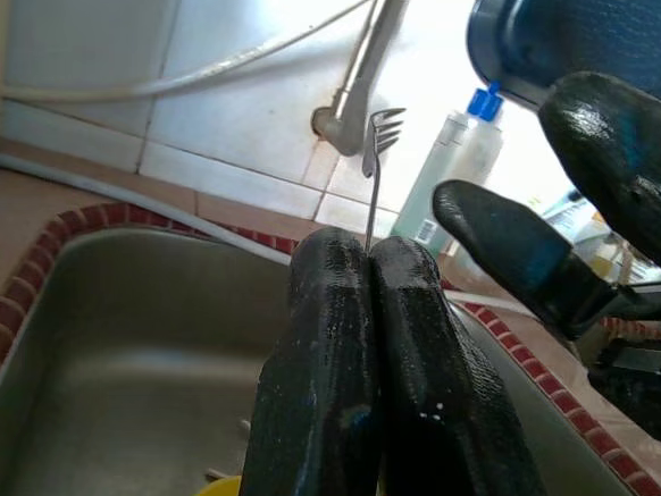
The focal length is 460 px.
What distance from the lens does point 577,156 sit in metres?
0.100

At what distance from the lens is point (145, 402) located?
1.322 ft

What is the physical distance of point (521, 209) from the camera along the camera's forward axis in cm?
16.8

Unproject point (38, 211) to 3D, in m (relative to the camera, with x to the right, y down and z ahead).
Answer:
(-0.211, -0.026, 0.324)

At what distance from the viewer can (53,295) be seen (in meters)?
0.298

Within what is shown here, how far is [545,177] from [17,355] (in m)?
0.570

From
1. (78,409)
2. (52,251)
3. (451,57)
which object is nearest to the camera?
(52,251)

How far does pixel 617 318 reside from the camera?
145 mm

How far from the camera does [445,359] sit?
62mm

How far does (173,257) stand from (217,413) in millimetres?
153

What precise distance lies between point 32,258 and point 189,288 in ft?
0.502

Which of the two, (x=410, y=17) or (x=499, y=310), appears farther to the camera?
(x=499, y=310)

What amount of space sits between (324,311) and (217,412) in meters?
0.403

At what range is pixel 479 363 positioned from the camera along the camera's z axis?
6.4 cm

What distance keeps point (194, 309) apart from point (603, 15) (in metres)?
0.496

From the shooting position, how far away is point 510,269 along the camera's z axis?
0.528 feet

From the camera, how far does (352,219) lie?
546 millimetres

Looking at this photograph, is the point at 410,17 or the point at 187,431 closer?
the point at 187,431

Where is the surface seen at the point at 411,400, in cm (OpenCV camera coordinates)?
(1.0, 2.0, 5.9)

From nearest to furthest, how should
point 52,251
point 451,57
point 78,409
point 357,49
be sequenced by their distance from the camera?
point 52,251, point 78,409, point 357,49, point 451,57

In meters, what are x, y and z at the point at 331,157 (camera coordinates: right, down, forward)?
(0.000, -0.100, 0.499)

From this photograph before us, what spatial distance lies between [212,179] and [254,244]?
0.101 meters

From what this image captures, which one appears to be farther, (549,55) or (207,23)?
(549,55)
